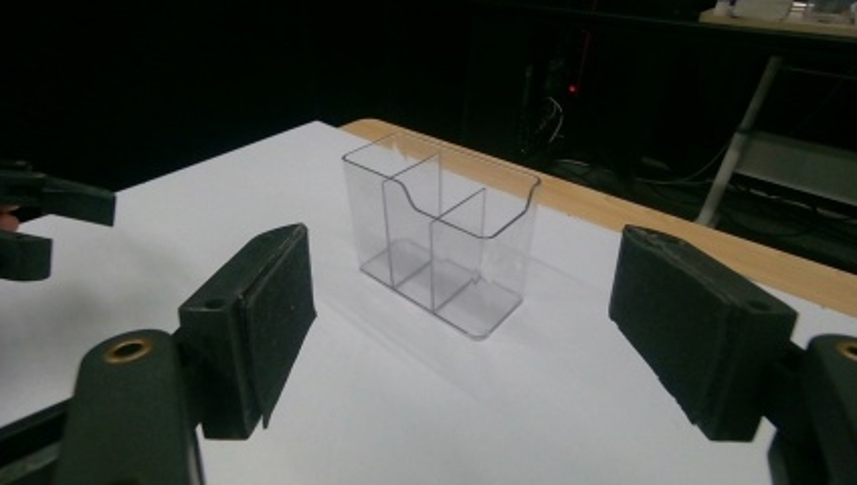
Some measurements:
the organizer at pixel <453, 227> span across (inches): 5
